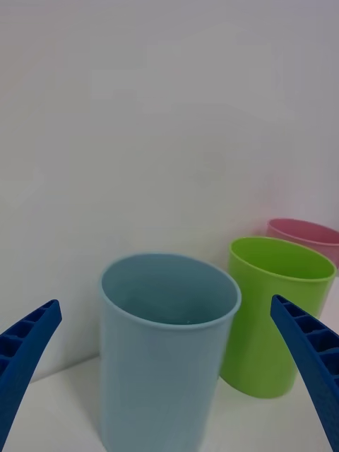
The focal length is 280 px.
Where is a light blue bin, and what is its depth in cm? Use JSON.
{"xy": [162, 353], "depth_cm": 26.1}
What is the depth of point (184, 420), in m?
0.306
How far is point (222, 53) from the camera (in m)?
0.451
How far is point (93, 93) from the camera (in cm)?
35.6
